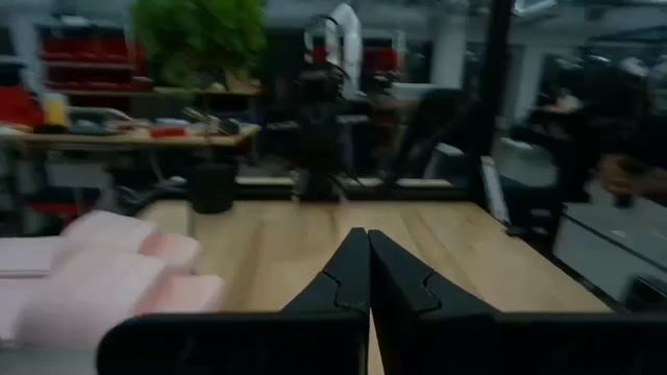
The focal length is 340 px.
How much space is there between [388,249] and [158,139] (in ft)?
7.306

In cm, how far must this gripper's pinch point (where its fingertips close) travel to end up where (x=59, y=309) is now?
26.2

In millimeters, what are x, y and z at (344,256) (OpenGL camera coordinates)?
(2, -16, -84)

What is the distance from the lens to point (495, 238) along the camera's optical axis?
0.603m

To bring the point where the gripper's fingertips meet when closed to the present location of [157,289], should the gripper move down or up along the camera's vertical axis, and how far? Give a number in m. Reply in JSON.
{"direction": "down", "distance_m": 0.067}

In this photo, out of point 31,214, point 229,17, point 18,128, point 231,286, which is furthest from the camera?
point 31,214

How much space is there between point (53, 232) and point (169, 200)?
2.472 m

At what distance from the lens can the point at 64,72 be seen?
135.64 inches

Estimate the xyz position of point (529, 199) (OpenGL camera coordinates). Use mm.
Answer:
(457, -20, -789)

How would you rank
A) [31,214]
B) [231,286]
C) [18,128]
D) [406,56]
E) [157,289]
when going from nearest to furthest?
[157,289]
[231,286]
[18,128]
[31,214]
[406,56]

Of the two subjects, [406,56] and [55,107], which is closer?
[55,107]

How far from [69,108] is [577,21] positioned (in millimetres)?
5615

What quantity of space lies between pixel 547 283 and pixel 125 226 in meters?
0.545

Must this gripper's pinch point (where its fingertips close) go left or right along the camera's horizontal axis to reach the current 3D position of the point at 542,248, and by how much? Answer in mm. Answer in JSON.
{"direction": "right", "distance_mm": 341}

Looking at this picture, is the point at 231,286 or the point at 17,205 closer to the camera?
the point at 231,286

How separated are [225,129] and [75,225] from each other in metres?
2.158

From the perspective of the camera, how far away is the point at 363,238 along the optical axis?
9.9 cm

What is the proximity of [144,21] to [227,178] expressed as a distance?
0.300m

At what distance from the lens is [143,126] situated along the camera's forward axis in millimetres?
2431

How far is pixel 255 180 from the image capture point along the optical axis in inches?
34.76

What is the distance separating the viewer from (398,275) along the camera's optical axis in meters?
0.074

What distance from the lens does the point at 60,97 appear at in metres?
2.328

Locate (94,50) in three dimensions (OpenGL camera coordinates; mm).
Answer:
(-2533, 1473, -3498)

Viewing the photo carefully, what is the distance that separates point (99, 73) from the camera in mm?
3490

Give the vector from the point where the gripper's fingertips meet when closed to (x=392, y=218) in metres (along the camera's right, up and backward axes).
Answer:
(0.104, -0.036, -0.576)

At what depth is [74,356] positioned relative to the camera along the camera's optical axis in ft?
0.765

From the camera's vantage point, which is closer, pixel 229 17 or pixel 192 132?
pixel 229 17
